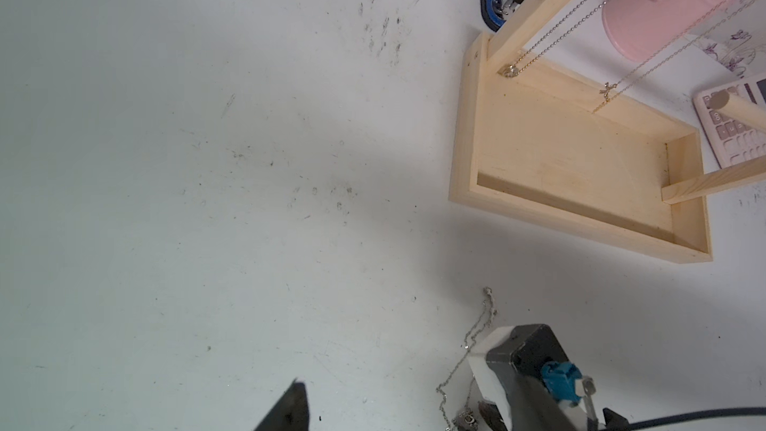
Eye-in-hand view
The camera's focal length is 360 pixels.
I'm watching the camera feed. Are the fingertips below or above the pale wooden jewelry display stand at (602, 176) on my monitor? below
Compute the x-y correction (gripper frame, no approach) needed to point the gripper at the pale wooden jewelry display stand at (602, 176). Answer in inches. right 8.2 in, down 2.9 in
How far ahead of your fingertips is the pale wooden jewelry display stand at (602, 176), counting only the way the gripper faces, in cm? 30.3 cm
